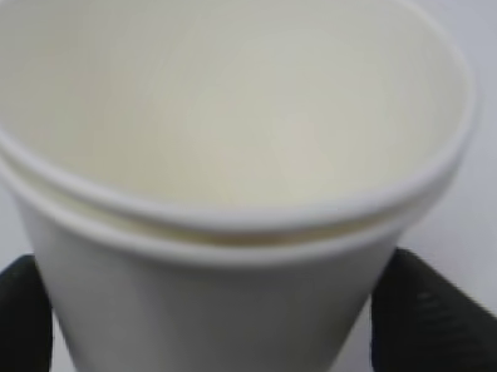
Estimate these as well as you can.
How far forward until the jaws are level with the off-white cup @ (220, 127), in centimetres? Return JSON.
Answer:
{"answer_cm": 3.0}
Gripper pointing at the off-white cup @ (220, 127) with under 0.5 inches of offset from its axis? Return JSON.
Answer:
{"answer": false}
